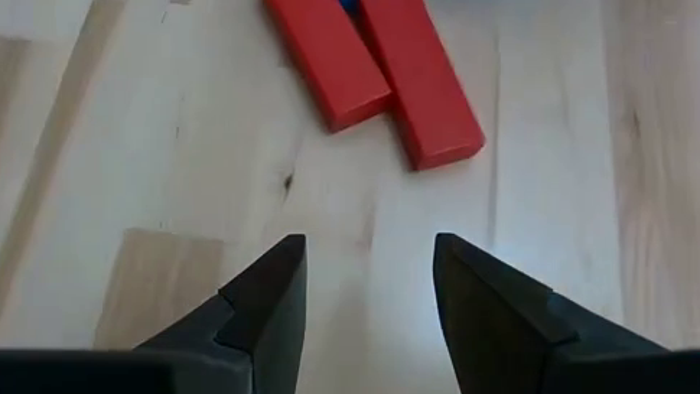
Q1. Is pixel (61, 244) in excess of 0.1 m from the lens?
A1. Yes

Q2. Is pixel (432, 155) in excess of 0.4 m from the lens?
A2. No

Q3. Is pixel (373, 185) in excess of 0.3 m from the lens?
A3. No

